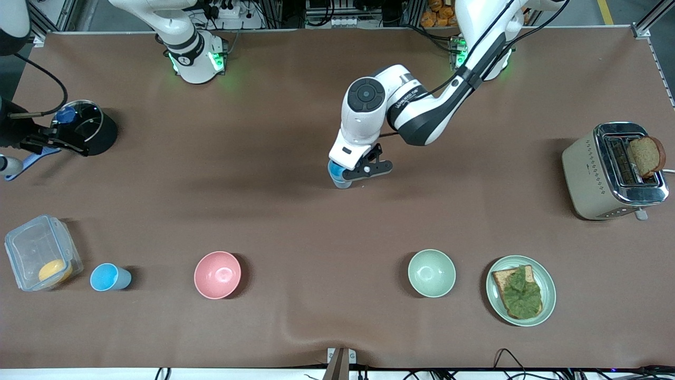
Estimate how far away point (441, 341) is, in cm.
96.3
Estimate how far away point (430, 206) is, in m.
1.098
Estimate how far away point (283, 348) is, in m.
0.958
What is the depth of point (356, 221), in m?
1.085
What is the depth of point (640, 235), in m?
1.055
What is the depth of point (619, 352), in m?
0.940
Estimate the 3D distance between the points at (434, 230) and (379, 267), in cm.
20.6
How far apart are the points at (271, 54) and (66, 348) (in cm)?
113.4
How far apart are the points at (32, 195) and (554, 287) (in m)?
1.644
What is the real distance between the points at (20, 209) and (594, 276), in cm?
179.3
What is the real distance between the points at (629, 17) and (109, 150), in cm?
319.4
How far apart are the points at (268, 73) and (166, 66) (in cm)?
38.2
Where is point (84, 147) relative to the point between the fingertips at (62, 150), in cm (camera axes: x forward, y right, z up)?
-1.9, 5.7, 0.4
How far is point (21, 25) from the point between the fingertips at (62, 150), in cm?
30.0
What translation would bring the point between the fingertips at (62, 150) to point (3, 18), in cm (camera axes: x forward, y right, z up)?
-25.8, 13.1, 13.4
